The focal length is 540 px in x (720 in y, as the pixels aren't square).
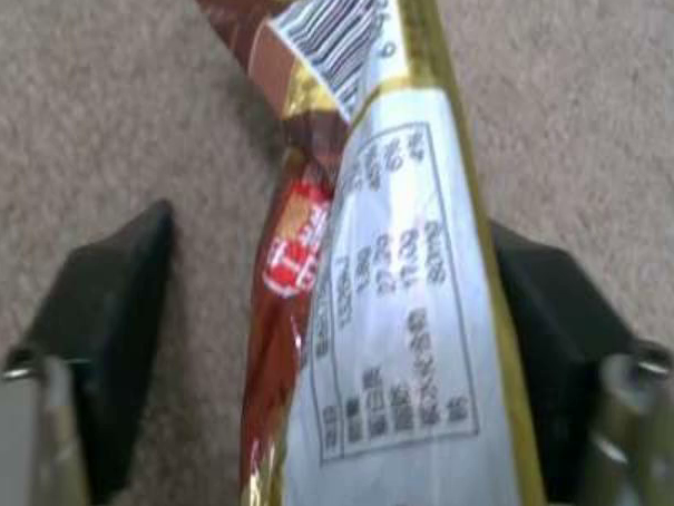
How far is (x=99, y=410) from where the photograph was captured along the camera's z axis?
0.080m

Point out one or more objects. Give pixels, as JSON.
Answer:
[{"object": "brown-and-gold snack wrapper", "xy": [387, 282]}]

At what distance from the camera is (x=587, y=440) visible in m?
0.098

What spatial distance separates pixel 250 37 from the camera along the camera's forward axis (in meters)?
0.114

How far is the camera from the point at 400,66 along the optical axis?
4.11 inches

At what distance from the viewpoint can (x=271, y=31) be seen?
0.371 ft
